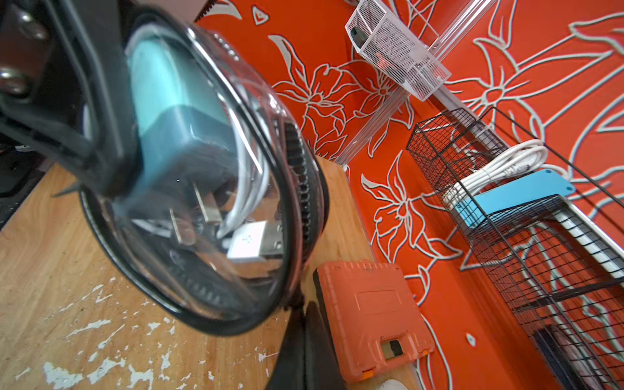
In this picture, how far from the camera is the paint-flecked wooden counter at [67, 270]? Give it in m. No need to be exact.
0.28 metres
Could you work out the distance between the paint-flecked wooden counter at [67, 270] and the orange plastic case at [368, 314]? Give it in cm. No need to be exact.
48 centimetres
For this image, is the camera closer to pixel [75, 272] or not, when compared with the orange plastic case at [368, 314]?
yes
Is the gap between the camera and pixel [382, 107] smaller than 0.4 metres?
no
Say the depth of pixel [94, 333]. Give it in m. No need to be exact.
0.26 metres
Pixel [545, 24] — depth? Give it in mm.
457 millimetres
